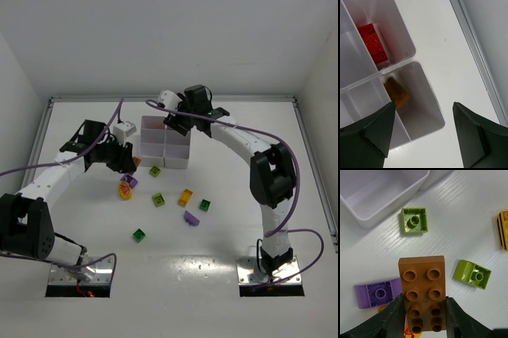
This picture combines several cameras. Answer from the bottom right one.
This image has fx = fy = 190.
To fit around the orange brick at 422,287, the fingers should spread 30 mm.
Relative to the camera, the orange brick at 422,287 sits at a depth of 136 mm.
